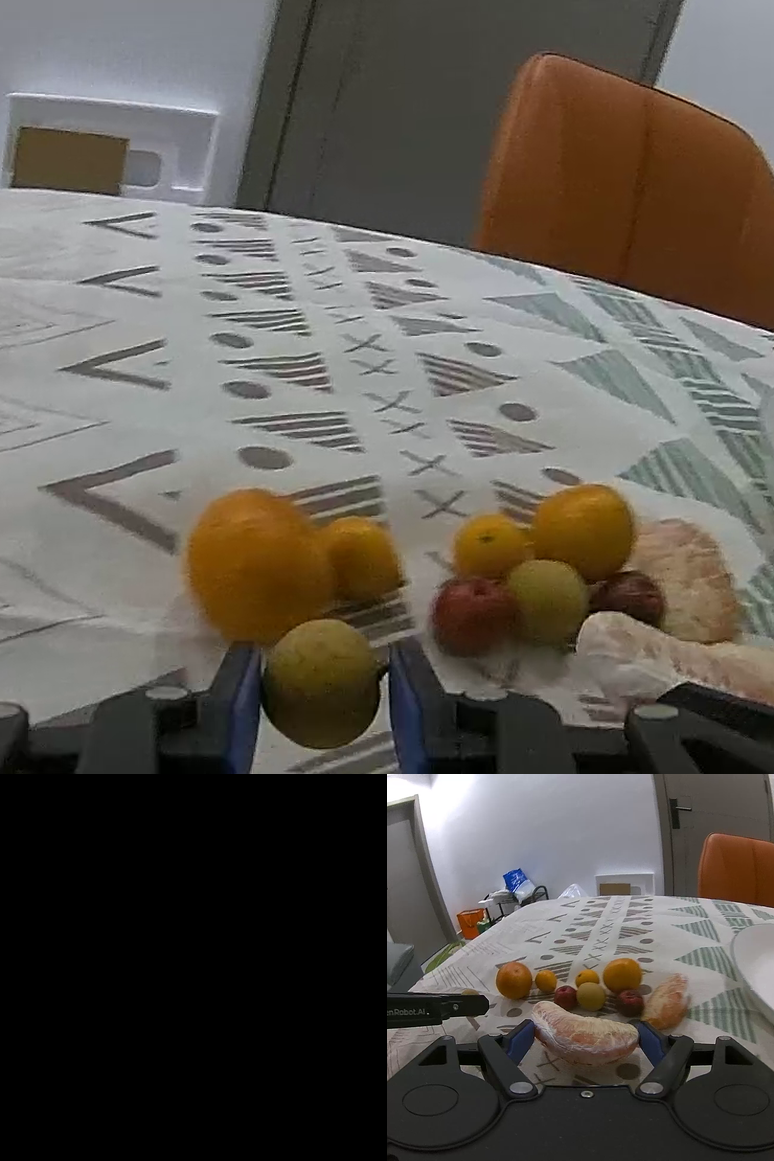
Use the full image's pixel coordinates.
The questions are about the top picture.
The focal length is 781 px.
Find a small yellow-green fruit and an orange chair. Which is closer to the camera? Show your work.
Small yellow-green fruit: pixel (324, 685), depth ~ 13.0 cm
Orange chair: pixel (642, 186), depth ~ 78.9 cm
Compare the depths: 13.0 < 78.9
Closer to the camera: small yellow-green fruit
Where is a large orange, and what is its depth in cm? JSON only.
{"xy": [252, 562], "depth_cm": 19.7}
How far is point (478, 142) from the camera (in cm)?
162.3
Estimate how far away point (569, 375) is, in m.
0.384
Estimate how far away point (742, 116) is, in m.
1.285
